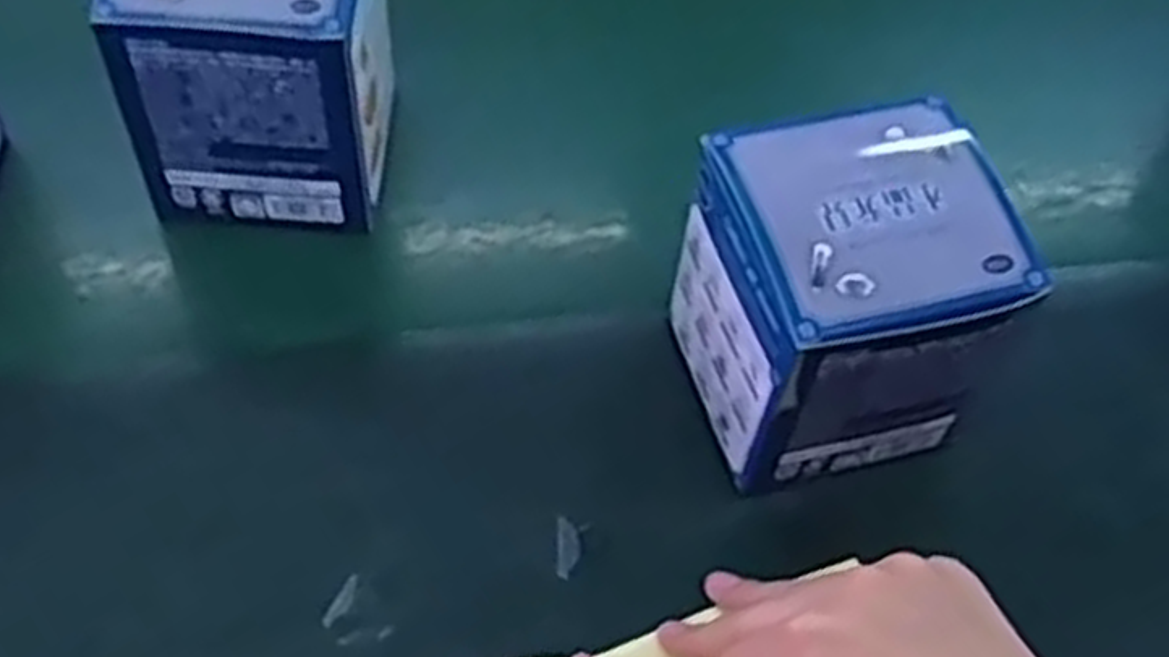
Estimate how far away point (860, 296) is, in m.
0.367
